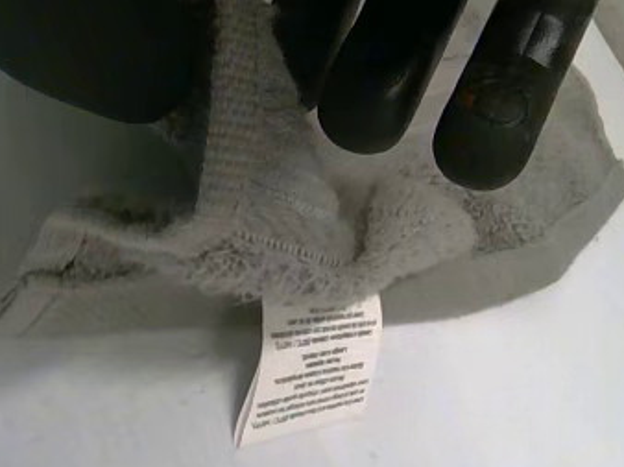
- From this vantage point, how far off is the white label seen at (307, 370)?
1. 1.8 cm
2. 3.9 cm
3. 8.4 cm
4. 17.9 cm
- 4. 17.9 cm
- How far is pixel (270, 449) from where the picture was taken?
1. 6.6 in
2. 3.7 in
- 1. 6.6 in
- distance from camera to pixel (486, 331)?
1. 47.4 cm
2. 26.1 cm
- 2. 26.1 cm
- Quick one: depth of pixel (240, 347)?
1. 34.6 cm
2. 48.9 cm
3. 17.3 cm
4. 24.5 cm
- 3. 17.3 cm
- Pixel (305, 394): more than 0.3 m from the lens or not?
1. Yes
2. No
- 2. No
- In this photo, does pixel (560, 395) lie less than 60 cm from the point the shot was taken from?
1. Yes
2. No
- 1. Yes
